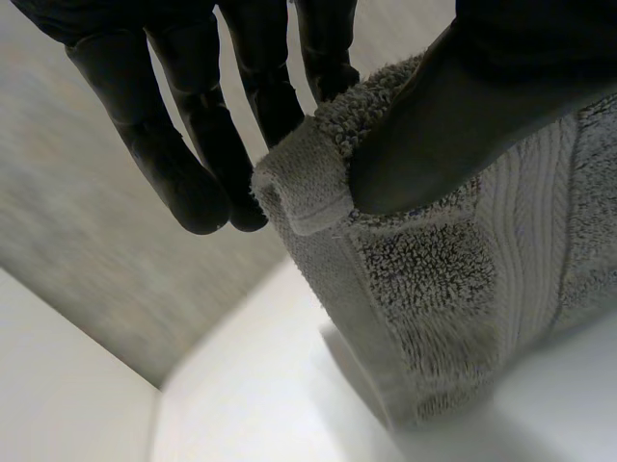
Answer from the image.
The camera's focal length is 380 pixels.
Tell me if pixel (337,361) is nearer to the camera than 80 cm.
Yep
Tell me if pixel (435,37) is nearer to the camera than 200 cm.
Yep
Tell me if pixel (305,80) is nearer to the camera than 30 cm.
Nope
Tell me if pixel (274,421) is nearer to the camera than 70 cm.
Yep
